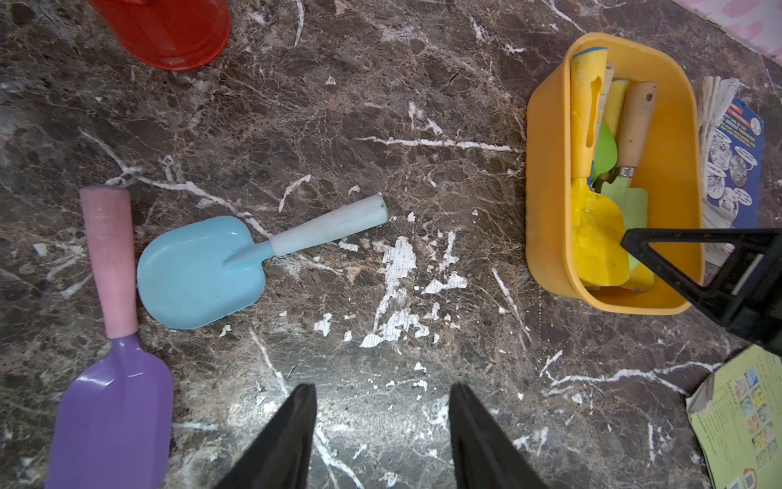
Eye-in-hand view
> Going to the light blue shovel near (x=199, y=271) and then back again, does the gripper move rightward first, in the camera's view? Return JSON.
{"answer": "no"}
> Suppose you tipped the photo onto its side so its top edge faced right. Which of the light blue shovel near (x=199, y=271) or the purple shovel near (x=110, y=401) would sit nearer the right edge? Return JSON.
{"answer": "the light blue shovel"}
